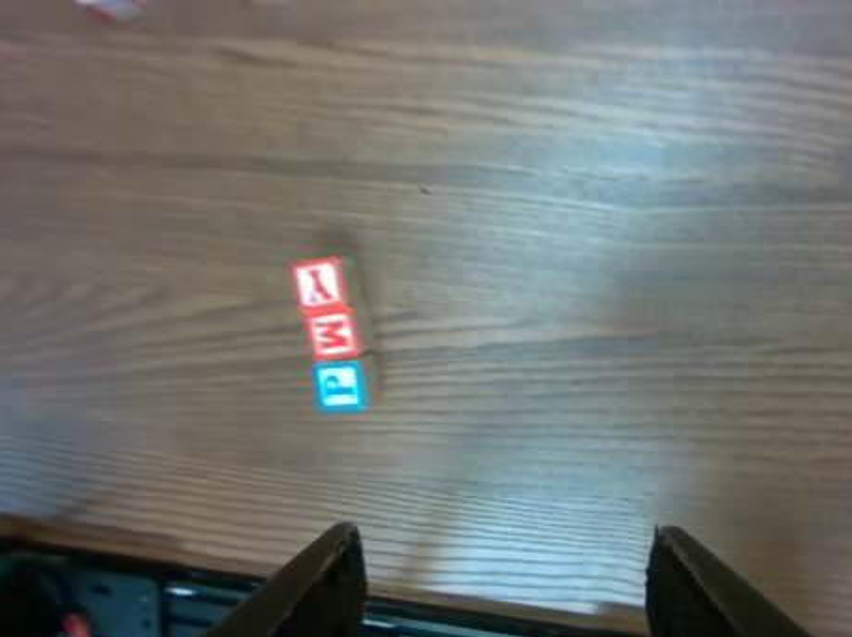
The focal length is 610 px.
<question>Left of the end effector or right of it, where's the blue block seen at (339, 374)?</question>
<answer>Left.</answer>
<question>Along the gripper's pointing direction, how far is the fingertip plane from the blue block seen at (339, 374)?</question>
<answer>26.0 centimetres.</answer>
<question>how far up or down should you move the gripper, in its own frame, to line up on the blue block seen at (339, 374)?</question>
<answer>10.7 centimetres down.</answer>
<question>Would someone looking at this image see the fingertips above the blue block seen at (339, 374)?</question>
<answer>No.</answer>
